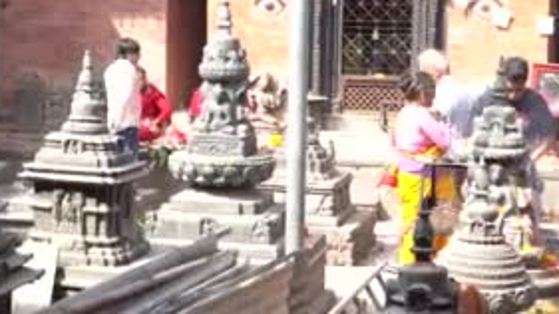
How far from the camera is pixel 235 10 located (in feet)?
55.2

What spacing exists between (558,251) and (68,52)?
9873mm

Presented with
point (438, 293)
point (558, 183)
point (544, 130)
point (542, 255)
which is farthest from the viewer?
point (558, 183)

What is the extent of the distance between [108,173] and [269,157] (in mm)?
1624

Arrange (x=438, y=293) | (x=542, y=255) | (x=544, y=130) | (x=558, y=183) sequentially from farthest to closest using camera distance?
(x=558, y=183)
(x=544, y=130)
(x=542, y=255)
(x=438, y=293)

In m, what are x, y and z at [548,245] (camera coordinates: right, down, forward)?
(2.10, 0.69, 9.49)

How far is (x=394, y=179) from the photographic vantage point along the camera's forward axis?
9.70 meters

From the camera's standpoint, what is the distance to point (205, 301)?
578 cm

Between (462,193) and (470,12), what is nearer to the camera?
(462,193)

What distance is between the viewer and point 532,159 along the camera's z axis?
28.4ft

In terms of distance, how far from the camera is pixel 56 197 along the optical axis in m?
8.25

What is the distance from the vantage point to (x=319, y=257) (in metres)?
8.05

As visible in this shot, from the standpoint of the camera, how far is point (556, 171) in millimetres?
14498

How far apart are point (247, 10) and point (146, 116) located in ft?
10.4

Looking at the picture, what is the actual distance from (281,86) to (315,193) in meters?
5.11

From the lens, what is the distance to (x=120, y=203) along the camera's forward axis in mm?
8252

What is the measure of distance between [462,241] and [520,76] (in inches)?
100

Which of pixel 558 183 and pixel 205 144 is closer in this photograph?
pixel 205 144

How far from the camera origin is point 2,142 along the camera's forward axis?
1727 centimetres

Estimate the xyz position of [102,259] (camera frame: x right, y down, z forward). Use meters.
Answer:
(-1.20, 0.70, 8.10)

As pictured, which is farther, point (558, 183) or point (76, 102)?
point (558, 183)

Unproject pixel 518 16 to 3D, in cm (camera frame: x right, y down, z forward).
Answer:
(315, -185, 1587)

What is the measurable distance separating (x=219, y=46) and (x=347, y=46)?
7542 mm
